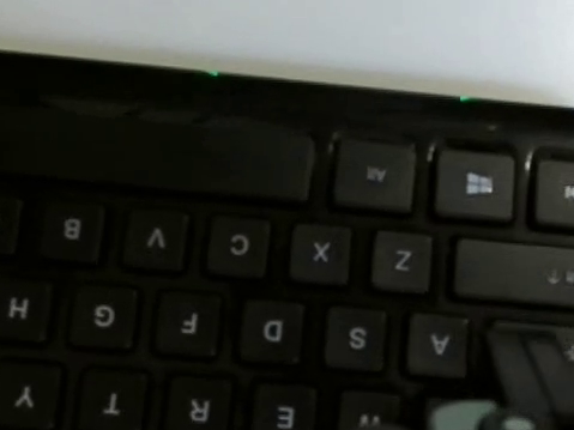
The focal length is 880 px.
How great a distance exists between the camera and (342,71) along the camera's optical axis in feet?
0.755

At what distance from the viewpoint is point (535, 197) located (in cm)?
20.5

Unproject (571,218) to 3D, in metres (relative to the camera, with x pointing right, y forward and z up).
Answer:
(0.067, 0.203, -0.001)

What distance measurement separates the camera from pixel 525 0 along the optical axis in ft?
0.767

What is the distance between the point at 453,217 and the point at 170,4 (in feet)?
0.305

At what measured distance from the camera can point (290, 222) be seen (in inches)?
8.14

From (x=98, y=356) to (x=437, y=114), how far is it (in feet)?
0.320

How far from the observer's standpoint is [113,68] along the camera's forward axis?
0.724 ft

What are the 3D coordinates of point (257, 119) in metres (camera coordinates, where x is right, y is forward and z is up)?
(-0.007, 0.215, 0.023)

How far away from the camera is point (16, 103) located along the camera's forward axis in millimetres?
217

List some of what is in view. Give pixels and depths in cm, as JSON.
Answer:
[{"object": "key", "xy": [439, 346], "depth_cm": 19.5}]

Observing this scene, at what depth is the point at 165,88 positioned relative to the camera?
0.218 meters

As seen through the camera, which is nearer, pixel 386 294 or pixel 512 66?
pixel 386 294

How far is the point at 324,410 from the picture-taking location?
0.193m

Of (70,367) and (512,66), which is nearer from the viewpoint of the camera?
(70,367)

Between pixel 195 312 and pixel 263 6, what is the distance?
0.085 meters

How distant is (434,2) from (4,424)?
14.8 centimetres
